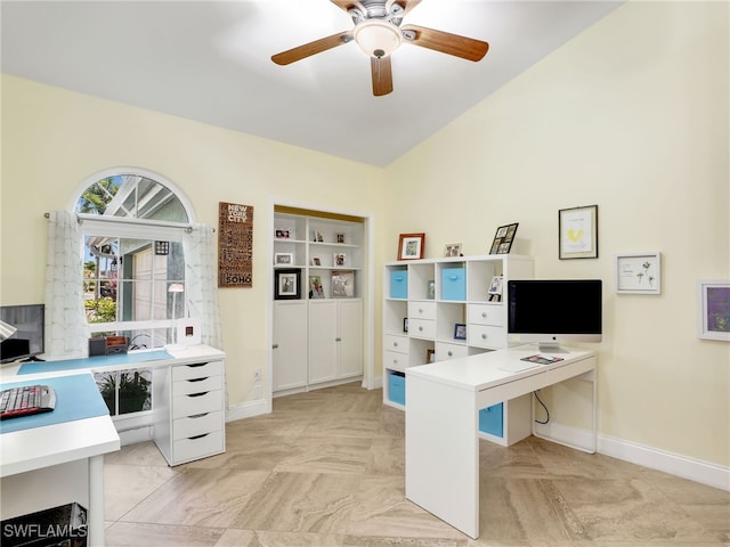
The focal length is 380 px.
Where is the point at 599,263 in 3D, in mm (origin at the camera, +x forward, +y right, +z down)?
(2869, 1748, -72)

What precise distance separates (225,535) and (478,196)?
319cm

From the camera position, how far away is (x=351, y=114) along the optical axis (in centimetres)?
351

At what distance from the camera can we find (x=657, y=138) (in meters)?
2.59

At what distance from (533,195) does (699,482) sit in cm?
224

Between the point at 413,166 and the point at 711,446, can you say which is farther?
the point at 413,166

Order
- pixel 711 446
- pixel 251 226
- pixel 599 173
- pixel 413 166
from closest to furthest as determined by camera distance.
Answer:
pixel 711 446 < pixel 599 173 < pixel 251 226 < pixel 413 166

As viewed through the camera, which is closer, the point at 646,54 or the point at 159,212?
the point at 646,54

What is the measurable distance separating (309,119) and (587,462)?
352 centimetres

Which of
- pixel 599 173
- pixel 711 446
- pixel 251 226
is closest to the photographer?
pixel 711 446

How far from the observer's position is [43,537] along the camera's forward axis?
1351 mm

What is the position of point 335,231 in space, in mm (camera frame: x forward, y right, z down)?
(4797, -363, -519)

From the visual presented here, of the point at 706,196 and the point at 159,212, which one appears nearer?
the point at 706,196

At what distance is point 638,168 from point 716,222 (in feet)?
1.92

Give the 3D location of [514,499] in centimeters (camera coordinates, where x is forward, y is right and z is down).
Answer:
(225, 88, 132)

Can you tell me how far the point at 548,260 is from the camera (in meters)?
3.16

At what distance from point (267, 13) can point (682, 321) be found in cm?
325

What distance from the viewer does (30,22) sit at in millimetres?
2158

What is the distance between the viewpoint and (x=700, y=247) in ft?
7.97

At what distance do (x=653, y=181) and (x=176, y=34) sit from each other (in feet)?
10.6

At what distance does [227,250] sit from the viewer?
3.42m

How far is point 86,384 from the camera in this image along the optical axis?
1967 millimetres

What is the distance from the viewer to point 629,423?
2723mm
